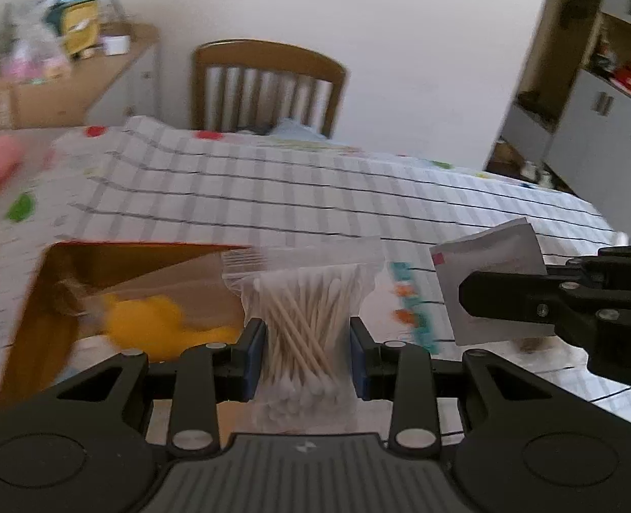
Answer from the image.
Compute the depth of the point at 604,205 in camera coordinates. 1.892 meters
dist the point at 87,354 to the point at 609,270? 0.285 meters
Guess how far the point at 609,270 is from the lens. 0.130 meters
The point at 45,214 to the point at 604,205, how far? 2.654 meters
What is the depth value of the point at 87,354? 0.202 meters
